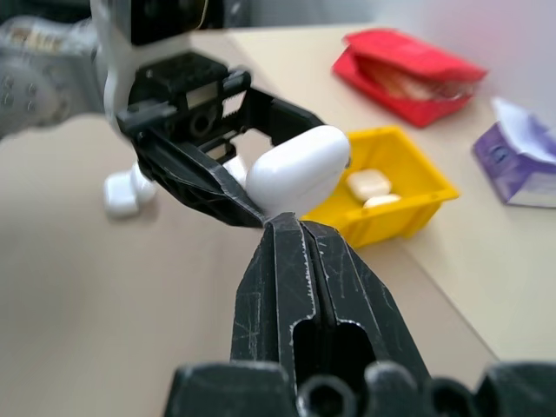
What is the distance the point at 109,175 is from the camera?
1.245 feet

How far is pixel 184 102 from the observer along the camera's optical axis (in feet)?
0.533

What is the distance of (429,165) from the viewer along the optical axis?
0.379 metres

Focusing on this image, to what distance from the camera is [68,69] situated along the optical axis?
8.22 inches

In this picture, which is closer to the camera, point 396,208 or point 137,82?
point 137,82

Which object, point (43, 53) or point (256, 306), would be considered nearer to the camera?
point (256, 306)

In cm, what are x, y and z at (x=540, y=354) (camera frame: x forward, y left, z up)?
(33.1, -26.0, -14.7)

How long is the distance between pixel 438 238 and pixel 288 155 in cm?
33.6

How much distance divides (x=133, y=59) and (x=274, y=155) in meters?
0.093

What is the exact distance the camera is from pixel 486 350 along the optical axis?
0.324 metres

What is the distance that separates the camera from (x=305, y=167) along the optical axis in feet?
0.438

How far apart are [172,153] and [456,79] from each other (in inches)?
21.52

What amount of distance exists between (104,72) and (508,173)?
1.627 feet

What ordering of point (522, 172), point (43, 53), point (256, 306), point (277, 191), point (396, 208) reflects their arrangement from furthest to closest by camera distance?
point (522, 172) → point (396, 208) → point (43, 53) → point (277, 191) → point (256, 306)

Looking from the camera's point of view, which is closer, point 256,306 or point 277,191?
point 256,306

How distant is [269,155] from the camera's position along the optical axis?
0.131 metres

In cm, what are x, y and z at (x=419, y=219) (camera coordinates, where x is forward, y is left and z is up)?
(35.2, -14.9, -1.4)

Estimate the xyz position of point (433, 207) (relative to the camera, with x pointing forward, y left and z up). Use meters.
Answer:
(0.343, -0.159, -0.001)

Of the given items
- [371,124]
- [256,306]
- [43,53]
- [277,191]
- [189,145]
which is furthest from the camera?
[371,124]

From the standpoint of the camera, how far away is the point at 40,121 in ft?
0.735

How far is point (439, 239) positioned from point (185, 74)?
0.352 meters

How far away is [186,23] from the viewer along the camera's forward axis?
16.4 cm

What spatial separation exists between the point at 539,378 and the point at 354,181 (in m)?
0.382
